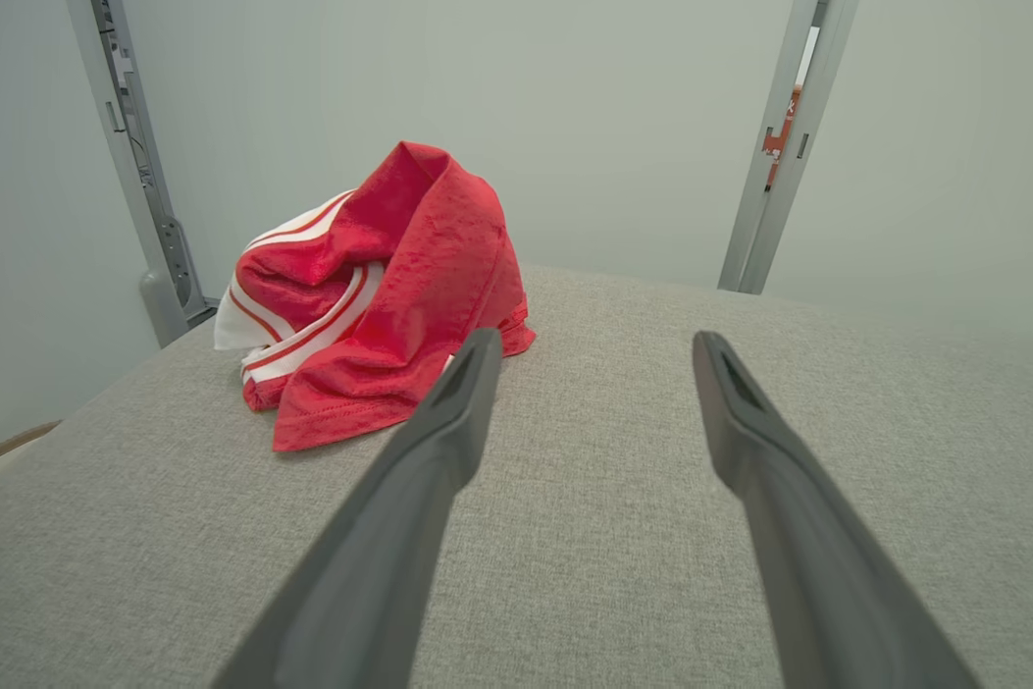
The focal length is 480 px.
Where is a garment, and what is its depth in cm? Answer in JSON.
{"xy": [365, 288], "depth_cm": 28.7}
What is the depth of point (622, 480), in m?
0.25
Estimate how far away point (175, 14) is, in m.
0.67
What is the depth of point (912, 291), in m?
0.78
